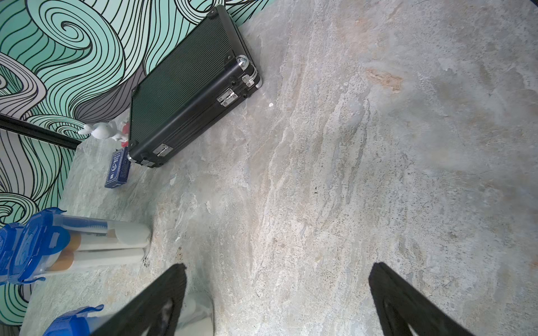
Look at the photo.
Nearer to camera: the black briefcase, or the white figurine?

I'd say the black briefcase.

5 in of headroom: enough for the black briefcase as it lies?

Yep.

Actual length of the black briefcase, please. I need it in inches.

11.5 in end to end.

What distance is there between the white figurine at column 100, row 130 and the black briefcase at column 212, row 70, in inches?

I get 13.2 in.

